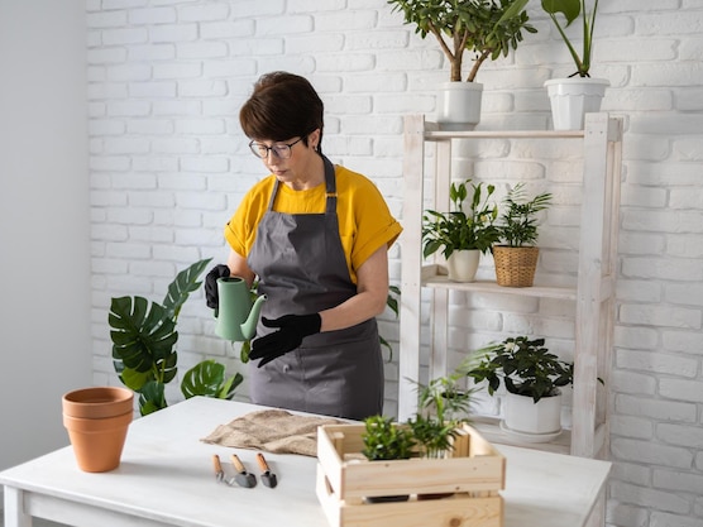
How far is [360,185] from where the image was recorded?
2.37 meters

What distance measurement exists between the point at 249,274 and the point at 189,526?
124 centimetres

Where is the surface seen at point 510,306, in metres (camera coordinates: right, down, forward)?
(0.58, 0.16, 2.89)

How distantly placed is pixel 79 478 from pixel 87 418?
12cm

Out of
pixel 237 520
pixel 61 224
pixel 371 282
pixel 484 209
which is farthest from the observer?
pixel 61 224

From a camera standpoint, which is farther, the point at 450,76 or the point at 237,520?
the point at 450,76

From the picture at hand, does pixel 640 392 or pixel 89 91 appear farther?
pixel 89 91

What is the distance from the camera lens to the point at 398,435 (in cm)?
132

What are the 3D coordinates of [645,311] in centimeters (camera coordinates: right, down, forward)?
(100, 16, 268)

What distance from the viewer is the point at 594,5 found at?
2.58 meters

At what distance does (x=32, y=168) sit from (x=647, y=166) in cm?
252

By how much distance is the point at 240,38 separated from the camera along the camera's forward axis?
331 cm

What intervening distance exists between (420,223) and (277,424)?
3.43 feet

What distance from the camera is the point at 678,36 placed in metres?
2.55

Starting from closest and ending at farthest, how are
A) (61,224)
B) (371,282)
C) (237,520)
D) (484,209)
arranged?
(237,520) < (371,282) < (484,209) < (61,224)

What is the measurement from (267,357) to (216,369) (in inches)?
44.4

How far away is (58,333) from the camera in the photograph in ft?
12.1

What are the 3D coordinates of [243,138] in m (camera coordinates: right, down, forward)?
(-0.45, -0.53, 3.35)

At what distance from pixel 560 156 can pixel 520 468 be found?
1443mm

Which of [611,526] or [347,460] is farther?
[611,526]

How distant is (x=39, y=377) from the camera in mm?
3573

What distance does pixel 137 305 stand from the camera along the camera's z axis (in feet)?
10.7

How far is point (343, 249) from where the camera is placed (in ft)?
7.68
